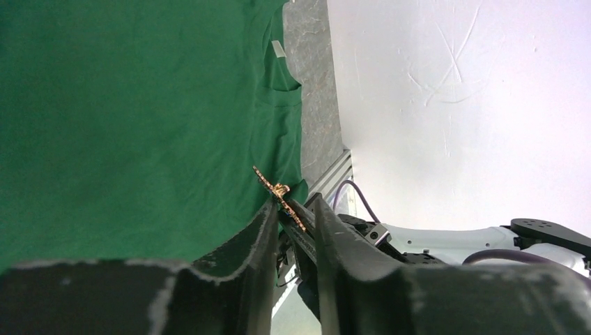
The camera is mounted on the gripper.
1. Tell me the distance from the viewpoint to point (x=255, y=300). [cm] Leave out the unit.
8.4
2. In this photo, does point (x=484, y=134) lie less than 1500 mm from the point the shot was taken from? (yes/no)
yes
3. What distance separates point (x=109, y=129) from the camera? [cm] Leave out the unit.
24.3
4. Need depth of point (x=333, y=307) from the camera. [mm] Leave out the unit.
87
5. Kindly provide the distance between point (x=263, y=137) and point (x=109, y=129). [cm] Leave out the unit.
21.3
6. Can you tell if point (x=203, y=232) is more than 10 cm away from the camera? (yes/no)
yes
